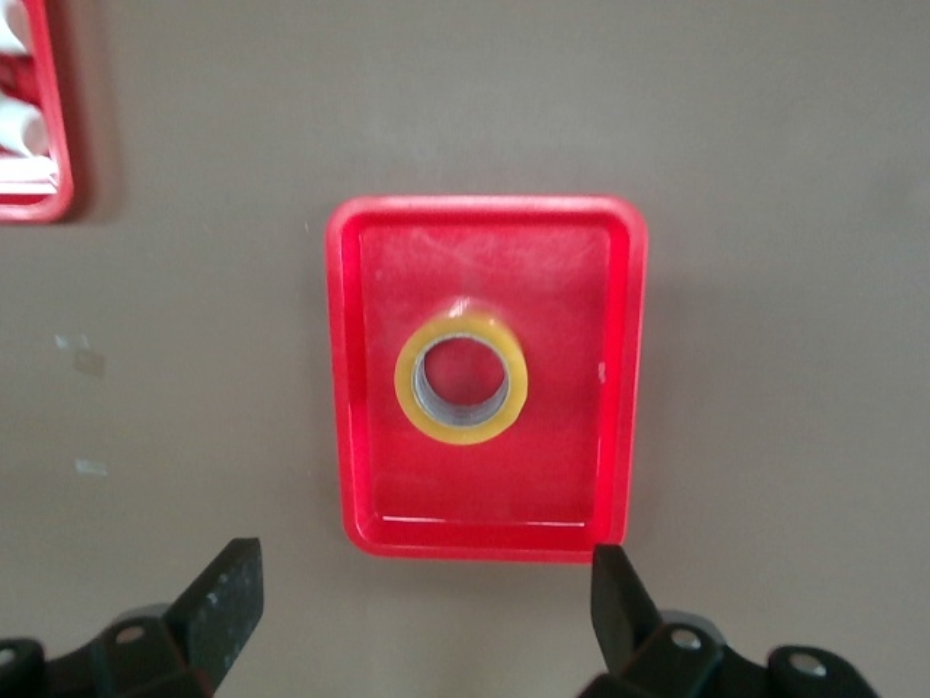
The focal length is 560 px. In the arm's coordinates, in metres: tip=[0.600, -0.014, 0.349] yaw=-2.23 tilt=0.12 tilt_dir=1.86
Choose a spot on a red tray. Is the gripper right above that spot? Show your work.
Red tray: at (550, 268)
Going straight down, the gripper lands at: (478, 344)
Offset right in the image ≈ 0.061 m
Offset up in the image ≈ 0.059 m
Image right, in the arm's axes = (cos(yaw), sin(yaw)) = (cos(-2.23), sin(-2.23)) = (-0.612, -0.790)
Image up, in the arm's axes = (-sin(yaw), cos(yaw)) = (0.790, -0.612)
Move = offset right × image right + offset up × image up = 0.061 × (-0.612, -0.790) + 0.059 × (0.790, -0.612) = (0.009, -0.084) m
Target = tip + move = (0.600, -0.014) + (0.009, -0.084) = (0.609, -0.098) m
Distance to move = √(0.009² + (-0.084)²) = 0.084 m
Lined up (within 0.02 m)? 0.084 ≥ 0.02, so no
